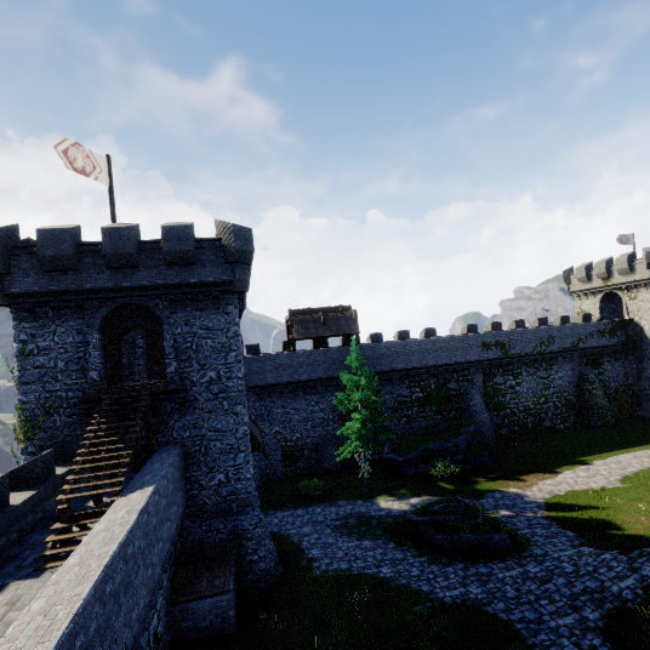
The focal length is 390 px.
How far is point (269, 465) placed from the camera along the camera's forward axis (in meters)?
32.9

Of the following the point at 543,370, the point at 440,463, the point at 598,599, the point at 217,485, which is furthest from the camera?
the point at 543,370

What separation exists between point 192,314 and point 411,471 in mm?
20257

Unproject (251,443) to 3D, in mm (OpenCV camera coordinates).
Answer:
(-4025, 6480, 21134)

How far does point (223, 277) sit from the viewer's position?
18833mm

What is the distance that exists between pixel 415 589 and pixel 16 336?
20.5 metres

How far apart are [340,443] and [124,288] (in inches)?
908

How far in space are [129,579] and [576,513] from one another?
893 inches

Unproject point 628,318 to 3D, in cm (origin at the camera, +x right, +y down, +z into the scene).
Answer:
(3238, -67, 4144)

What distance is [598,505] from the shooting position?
2200cm

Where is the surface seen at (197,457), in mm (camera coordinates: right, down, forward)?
(-6134, 6369, 18493)

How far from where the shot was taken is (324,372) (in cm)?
3393

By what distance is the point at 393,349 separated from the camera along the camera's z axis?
35.4 meters

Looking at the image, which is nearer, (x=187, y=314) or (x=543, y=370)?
(x=187, y=314)

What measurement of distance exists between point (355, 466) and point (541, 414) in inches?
785

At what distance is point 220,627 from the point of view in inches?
584

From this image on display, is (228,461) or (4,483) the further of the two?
(228,461)

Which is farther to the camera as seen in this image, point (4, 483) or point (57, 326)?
point (57, 326)

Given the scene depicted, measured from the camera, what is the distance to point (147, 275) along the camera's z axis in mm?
18096

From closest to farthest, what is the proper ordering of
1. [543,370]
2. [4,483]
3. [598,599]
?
1. [4,483]
2. [598,599]
3. [543,370]

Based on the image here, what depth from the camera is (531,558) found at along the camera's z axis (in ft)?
55.5

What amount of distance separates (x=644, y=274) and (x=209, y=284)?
43588 mm

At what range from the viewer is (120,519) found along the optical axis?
32.8 feet
